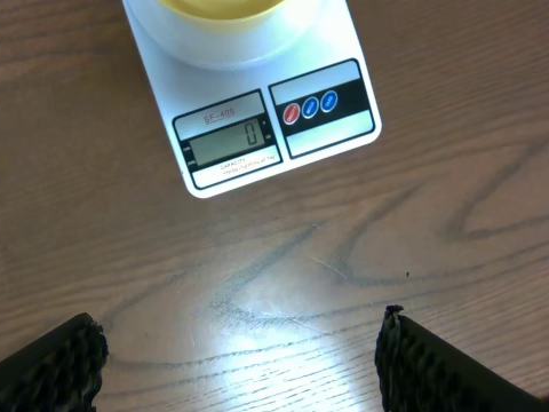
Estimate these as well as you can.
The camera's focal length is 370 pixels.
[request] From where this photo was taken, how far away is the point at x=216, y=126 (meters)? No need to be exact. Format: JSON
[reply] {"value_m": 0.26}
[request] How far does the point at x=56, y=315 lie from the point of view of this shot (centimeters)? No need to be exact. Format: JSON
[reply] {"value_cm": 28}
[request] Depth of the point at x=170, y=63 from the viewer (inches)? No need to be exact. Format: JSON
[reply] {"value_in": 10}
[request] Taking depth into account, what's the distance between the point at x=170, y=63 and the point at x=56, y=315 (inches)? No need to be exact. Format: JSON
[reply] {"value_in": 8}
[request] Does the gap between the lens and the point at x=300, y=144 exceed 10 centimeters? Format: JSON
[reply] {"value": true}
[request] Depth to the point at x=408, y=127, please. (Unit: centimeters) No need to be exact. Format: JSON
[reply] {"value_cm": 30}
